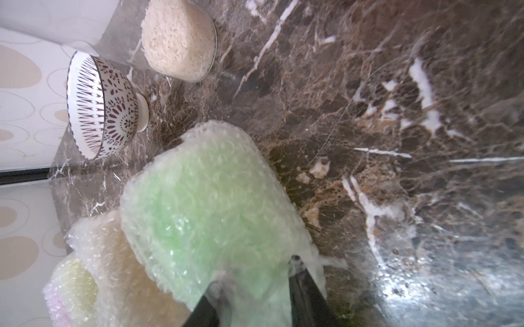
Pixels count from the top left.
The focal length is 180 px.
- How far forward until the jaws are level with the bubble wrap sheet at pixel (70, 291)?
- About 70 millimetres.
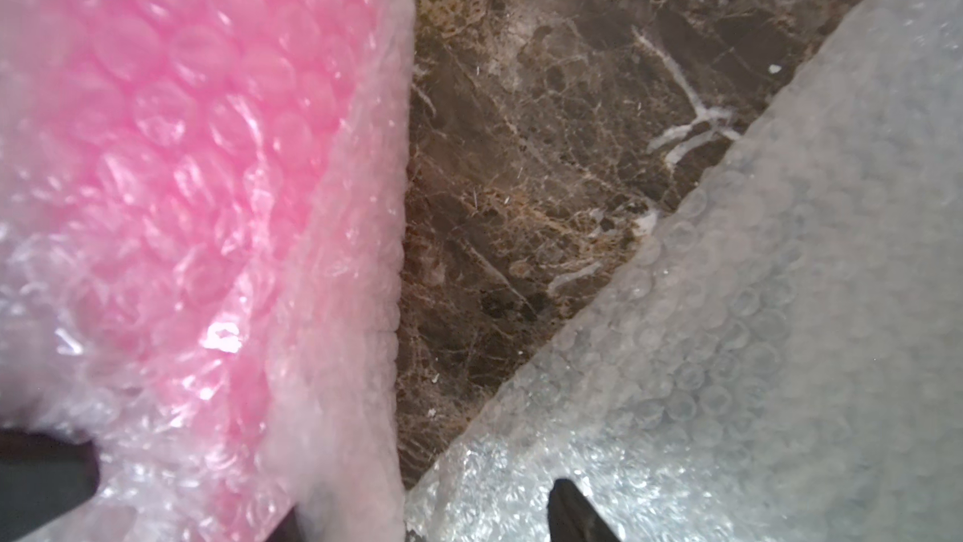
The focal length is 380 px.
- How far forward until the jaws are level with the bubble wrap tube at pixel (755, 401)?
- About 41 millimetres.
